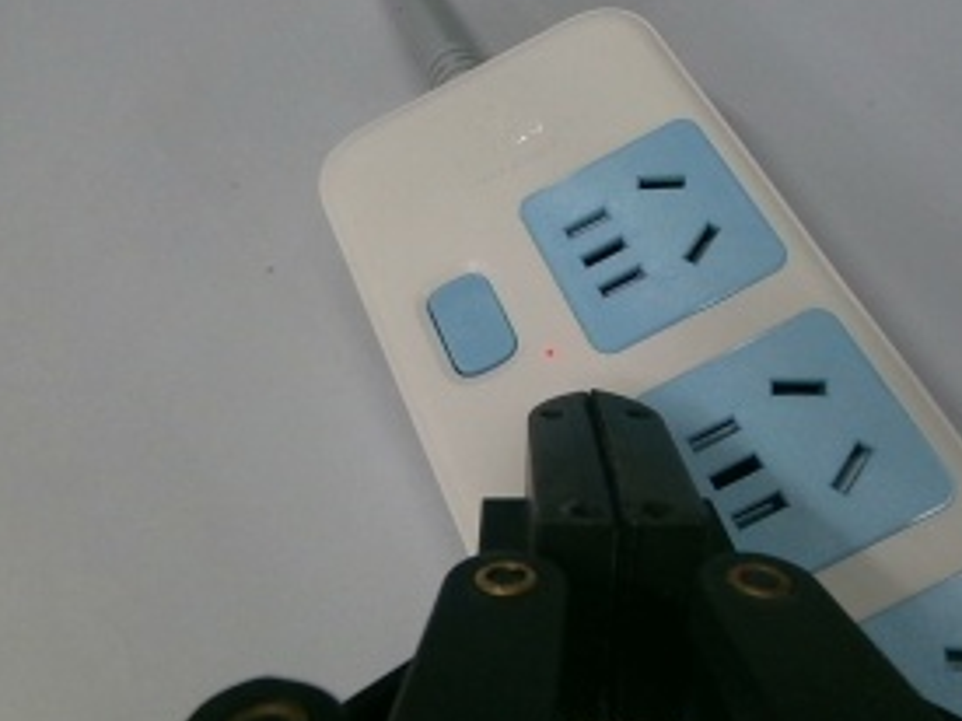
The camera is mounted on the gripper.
Relative to the power strip near column 578, row 250, how far left/right, up/down and forward/back is the blue switch near column 477, row 337, using the camera's directions? Measure in cm. Positive means right and up and forward. -1.7, -1.5, -0.1
Is the blue switch less than 3 centimetres wide? Reply YES or NO. YES
